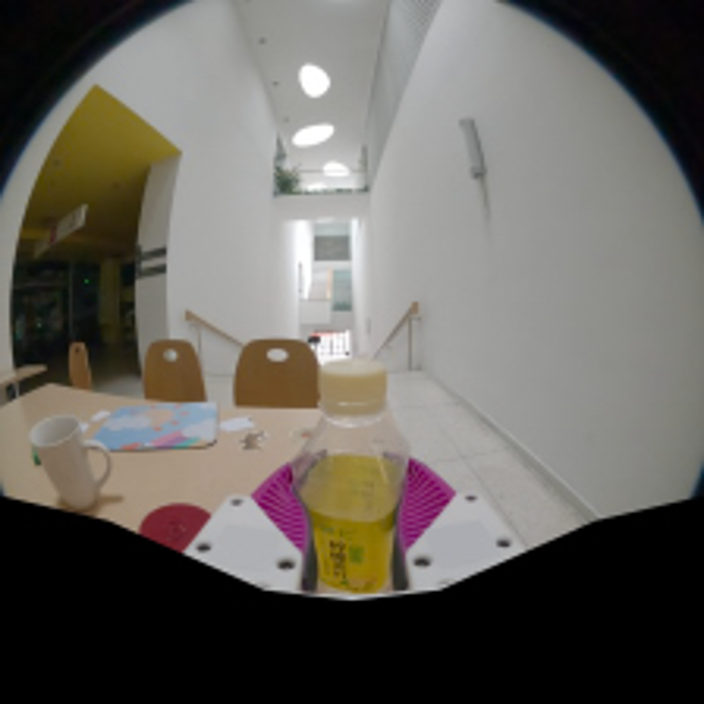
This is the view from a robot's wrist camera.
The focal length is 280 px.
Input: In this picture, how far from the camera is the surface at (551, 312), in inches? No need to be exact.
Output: ~50 in
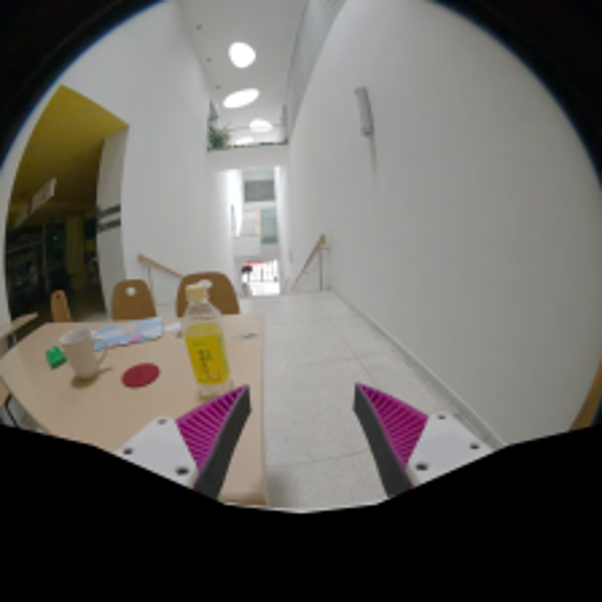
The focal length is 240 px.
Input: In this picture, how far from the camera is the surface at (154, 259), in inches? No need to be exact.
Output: ~155 in
